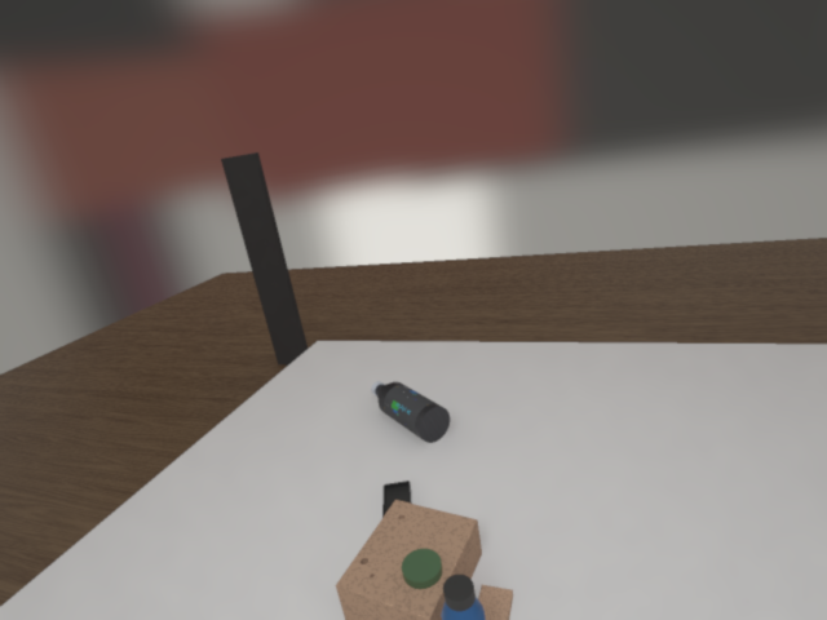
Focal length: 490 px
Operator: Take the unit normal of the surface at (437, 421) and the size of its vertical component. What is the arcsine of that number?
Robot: 0 degrees
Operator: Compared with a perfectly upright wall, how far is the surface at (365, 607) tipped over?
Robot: 0 degrees
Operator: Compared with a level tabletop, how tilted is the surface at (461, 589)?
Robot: 0 degrees
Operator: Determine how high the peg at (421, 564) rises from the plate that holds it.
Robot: 1.1cm
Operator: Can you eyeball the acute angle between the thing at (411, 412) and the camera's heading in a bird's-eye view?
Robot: 32 degrees
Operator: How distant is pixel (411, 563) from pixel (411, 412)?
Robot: 33.8cm
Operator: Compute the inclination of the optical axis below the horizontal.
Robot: 20 degrees
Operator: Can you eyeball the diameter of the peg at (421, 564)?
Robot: 4.6cm
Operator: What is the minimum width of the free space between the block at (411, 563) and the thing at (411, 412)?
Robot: 18.7cm
